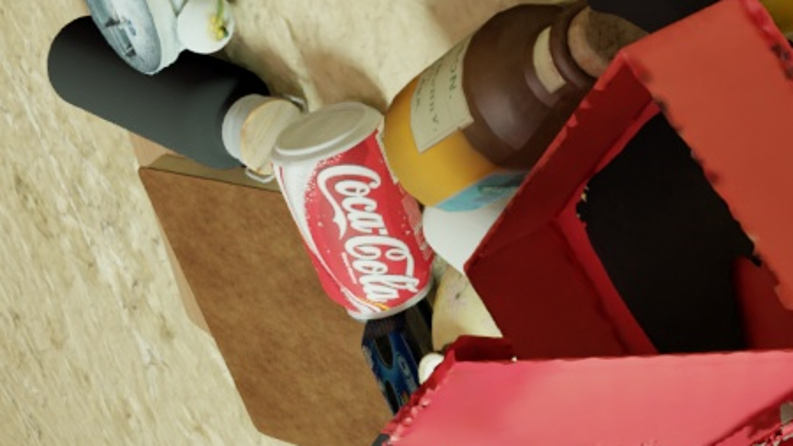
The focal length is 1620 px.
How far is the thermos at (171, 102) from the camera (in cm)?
96.2
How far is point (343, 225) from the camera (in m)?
0.827
